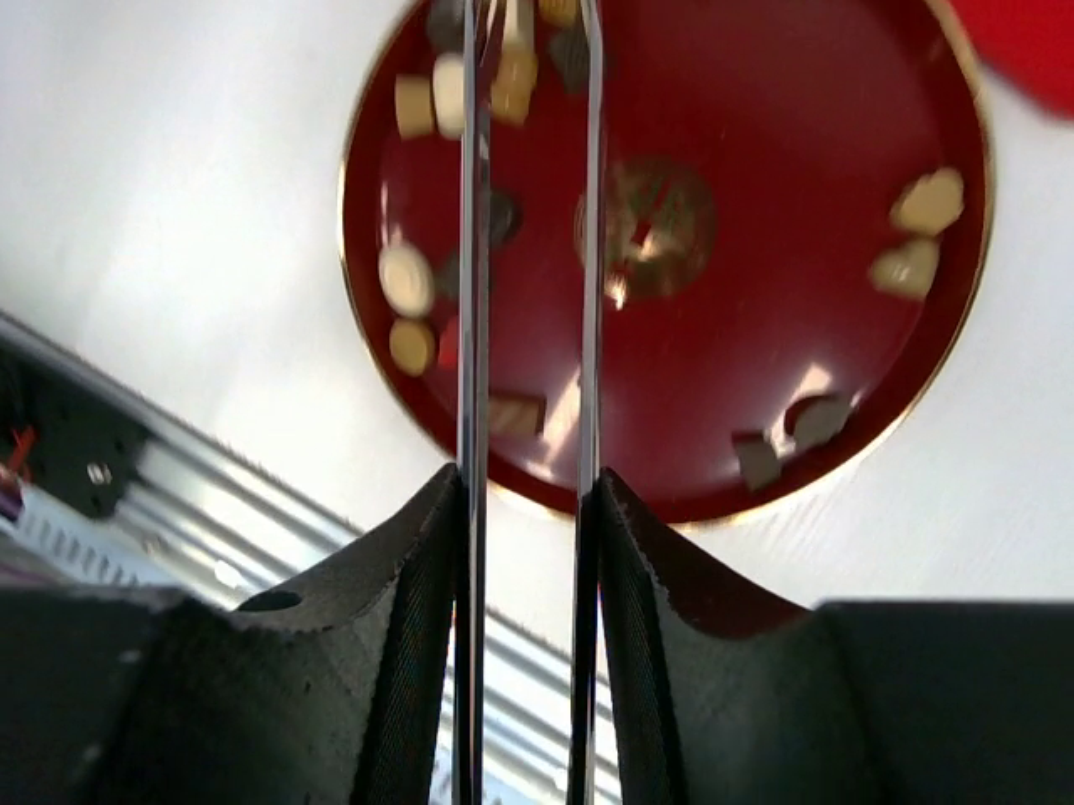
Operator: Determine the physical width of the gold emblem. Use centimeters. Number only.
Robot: 5.2
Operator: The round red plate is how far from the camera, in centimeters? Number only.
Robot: 31.0
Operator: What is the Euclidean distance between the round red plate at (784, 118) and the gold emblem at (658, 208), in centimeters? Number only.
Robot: 7.1
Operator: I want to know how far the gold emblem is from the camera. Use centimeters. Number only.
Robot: 32.5
